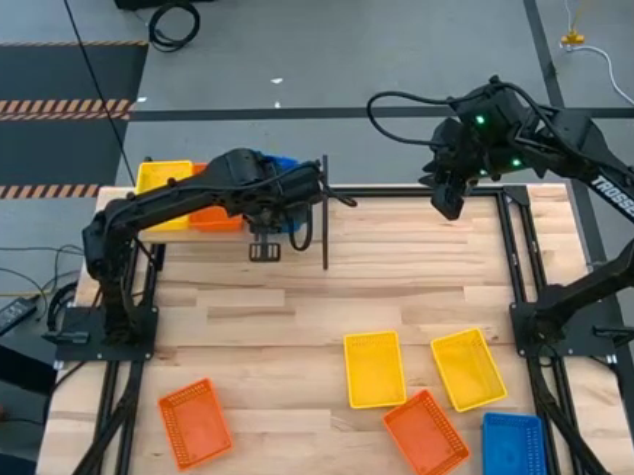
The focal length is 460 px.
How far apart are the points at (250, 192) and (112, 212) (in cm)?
19.7
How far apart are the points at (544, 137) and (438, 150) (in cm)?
14.4
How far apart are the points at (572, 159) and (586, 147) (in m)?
0.021
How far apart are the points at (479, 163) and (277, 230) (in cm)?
35.7
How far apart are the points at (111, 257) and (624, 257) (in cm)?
78.2
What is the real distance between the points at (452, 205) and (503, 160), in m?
0.096
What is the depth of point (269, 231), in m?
0.834
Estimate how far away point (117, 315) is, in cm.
88.4
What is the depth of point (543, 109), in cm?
62.8
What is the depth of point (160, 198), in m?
0.652
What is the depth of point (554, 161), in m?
0.591
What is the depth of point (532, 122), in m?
0.608
